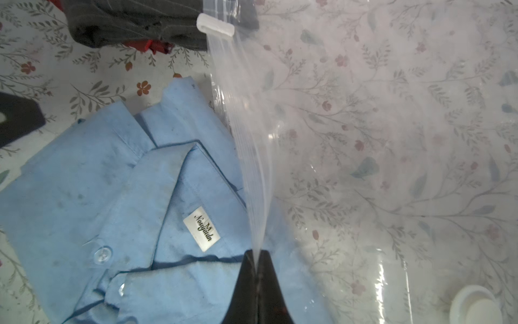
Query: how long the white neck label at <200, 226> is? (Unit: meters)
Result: 0.031 meters.
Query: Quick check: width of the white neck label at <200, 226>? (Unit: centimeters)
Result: 1.9 centimeters.
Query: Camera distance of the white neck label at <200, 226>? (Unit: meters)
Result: 0.156 meters.
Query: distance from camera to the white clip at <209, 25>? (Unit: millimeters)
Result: 173 millimeters.
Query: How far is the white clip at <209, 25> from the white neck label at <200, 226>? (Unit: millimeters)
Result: 174 millimeters.
